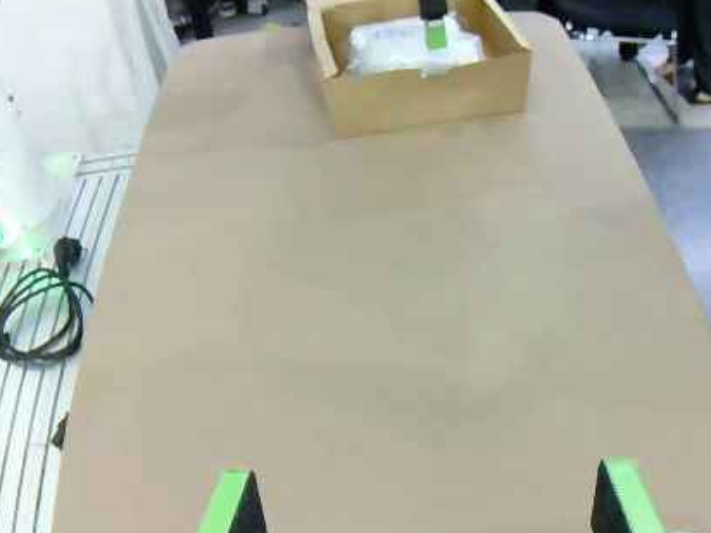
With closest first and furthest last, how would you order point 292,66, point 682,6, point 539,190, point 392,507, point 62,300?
point 392,507 < point 539,190 < point 62,300 < point 292,66 < point 682,6

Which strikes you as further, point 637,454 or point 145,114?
point 145,114

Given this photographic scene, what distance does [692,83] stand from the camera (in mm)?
2221

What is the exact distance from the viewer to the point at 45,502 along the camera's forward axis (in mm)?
604

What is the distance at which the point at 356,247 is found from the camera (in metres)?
0.62

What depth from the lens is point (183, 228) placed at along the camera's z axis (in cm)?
66.5

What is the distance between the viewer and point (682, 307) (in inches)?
20.94

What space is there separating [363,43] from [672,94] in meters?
1.93

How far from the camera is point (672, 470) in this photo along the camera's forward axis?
0.43m

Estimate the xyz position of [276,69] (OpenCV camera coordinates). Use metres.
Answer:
(-0.113, -0.276, 0.854)

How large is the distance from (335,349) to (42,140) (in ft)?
6.13

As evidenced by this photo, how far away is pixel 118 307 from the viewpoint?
601mm

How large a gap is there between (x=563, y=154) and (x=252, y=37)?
1.710ft

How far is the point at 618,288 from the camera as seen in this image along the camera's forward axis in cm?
55.5

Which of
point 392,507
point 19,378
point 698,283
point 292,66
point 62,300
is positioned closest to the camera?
point 392,507

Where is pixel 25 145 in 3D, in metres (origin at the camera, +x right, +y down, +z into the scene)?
(-0.489, -0.181, 0.831)

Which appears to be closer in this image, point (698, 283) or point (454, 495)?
point (454, 495)

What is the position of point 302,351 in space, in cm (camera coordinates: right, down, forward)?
(-4.7, 7.3, 54.6)

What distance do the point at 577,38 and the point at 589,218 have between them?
7.267 feet

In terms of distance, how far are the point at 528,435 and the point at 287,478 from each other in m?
0.19

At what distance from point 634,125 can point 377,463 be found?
2.06m

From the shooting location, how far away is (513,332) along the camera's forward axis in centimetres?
53.6

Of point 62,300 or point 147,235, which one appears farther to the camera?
point 62,300
